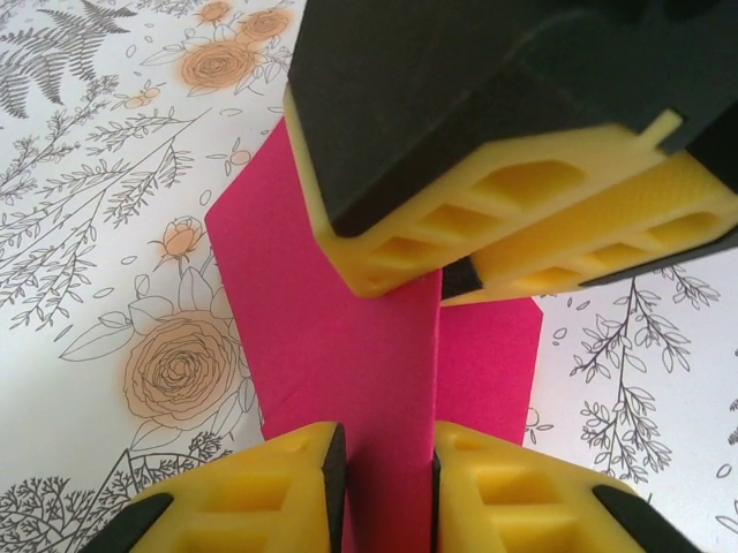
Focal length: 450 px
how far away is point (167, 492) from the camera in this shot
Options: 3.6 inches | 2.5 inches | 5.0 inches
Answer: 2.5 inches
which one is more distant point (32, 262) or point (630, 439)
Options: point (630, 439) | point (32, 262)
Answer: point (32, 262)
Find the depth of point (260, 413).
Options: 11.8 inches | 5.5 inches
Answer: 5.5 inches
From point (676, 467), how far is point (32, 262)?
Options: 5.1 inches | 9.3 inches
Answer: 9.3 inches
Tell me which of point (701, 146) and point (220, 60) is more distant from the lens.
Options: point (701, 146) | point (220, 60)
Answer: point (220, 60)
